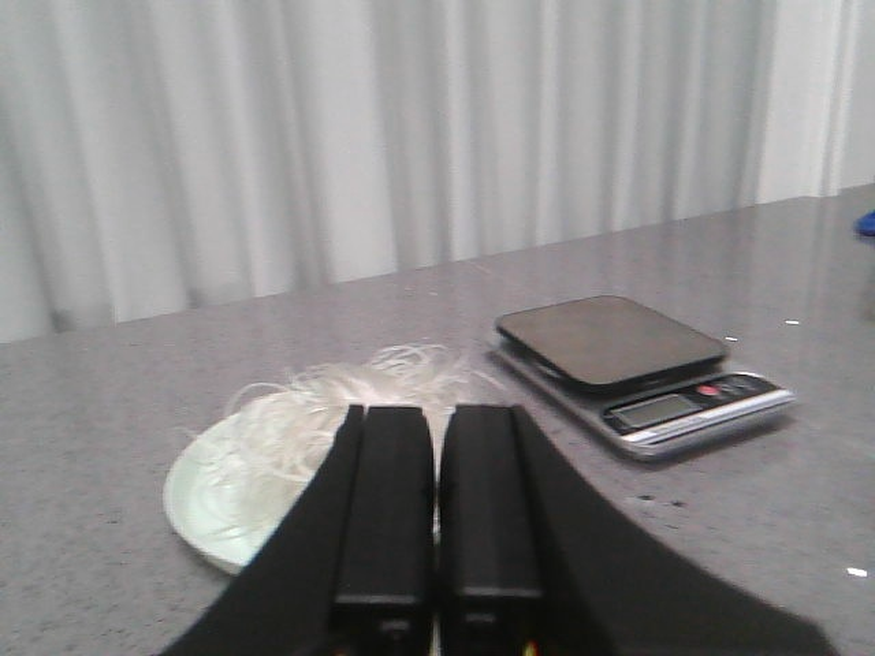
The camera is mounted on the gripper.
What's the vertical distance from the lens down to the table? The camera is 24.6 cm above the table.
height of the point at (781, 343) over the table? Relative to the table, the height of the point at (781, 343) is 0.0 cm.
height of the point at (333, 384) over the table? Relative to the table, the height of the point at (333, 384) is 7.5 cm.
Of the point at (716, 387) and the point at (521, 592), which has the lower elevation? The one that's lower is the point at (716, 387).
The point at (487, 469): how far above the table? The point at (487, 469) is 18.9 cm above the table.
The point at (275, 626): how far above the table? The point at (275, 626) is 19.6 cm above the table.
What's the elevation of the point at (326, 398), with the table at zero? Measured up from the table, the point at (326, 398) is at 6.8 cm.
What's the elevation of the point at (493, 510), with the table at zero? Relative to the table, the height of the point at (493, 510) is 18.9 cm.
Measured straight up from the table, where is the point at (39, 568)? Measured up from the table, the point at (39, 568) is at 0.0 cm.
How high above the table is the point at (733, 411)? Relative to the table, the height of the point at (733, 411) is 2.0 cm.
